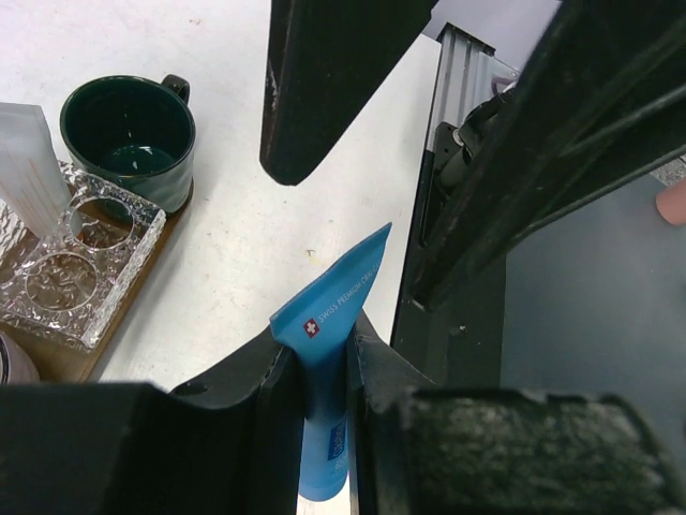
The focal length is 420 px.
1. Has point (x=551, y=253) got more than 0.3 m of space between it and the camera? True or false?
true
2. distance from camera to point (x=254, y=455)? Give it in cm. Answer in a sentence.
The camera is separated from point (x=254, y=455) by 6.0 cm.
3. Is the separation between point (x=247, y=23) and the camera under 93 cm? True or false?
true
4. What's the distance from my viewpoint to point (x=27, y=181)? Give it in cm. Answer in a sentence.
Point (x=27, y=181) appears at a camera distance of 23.3 cm.
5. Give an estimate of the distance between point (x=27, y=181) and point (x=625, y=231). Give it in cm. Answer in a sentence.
Point (x=625, y=231) lies at a distance from point (x=27, y=181) of about 74.1 cm.
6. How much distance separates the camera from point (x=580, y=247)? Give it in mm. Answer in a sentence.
The distance from the camera to point (x=580, y=247) is 595 mm.
